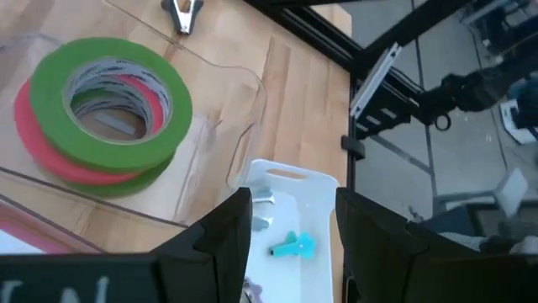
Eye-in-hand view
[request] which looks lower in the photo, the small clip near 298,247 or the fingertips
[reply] In the photo, the small clip near 298,247 appears lower than the fingertips.
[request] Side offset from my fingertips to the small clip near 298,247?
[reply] That's 2.2 centimetres right.
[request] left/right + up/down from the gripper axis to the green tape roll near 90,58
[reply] Move 16.4 centimetres left and 5.3 centimetres up.
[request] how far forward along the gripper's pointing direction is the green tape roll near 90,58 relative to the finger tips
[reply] 14.5 centimetres from the fingertips.
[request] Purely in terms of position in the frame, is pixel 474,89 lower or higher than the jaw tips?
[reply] Pixel 474,89 is higher in the frame.
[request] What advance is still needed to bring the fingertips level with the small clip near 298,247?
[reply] 18.1 centimetres from the fingertips.
